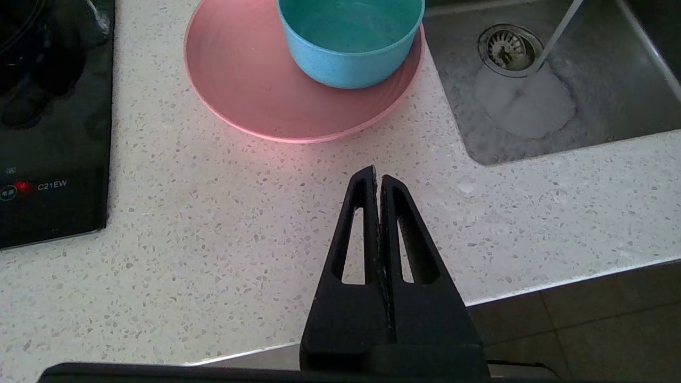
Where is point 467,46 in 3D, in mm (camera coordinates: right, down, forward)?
(117, -143, 330)

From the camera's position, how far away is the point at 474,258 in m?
0.26

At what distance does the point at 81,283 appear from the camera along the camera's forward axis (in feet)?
0.82

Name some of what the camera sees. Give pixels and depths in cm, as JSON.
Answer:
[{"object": "black cooktop", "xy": [54, 133], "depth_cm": 29.1}, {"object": "teal bowl", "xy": [351, 39], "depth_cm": 30.9}, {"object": "pink plate", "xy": [239, 75], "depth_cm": 29.8}]

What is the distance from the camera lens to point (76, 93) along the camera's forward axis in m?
0.31

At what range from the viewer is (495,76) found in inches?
12.48

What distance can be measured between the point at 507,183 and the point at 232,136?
0.23 meters

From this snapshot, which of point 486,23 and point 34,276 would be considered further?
point 486,23

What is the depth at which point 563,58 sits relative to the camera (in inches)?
12.80

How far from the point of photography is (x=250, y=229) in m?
0.27

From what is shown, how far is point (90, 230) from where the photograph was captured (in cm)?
26.1

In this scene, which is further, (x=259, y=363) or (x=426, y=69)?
(x=426, y=69)

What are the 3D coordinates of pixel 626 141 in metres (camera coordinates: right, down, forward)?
(0.240, -0.046, 0.295)

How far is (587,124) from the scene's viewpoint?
30.0 cm

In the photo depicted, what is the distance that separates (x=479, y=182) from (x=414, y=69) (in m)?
0.10

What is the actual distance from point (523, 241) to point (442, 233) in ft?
0.20

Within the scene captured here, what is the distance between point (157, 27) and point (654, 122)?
1.537 feet
